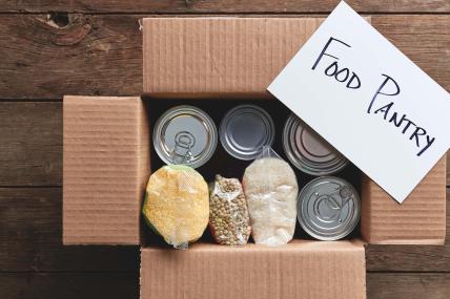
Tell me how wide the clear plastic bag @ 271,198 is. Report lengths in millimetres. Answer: ~59 mm
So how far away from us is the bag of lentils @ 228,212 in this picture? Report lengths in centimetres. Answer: ~88 cm
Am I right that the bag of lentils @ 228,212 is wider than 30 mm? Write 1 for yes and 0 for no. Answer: 1
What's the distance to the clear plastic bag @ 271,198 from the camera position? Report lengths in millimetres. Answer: ~888 mm
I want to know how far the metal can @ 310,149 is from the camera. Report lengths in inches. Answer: ~35 in
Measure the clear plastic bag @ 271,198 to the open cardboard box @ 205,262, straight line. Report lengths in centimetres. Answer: ~11 cm
